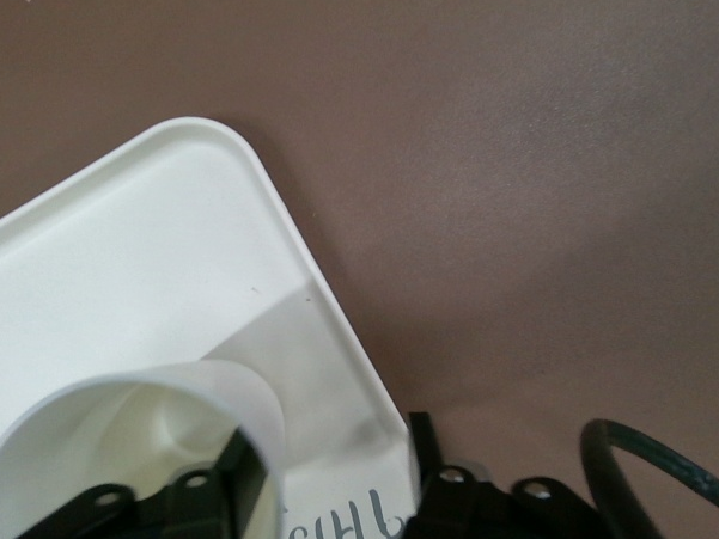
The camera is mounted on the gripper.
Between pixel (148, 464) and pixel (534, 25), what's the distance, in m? It's about 0.241 meters.
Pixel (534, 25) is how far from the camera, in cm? Approximately 19.2 centimeters.
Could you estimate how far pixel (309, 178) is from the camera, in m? Around 0.200 meters.
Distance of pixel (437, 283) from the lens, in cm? It's roughly 19.7 centimeters from the lens.
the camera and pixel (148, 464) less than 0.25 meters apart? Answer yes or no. Yes.
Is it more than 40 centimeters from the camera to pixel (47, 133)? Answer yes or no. No.
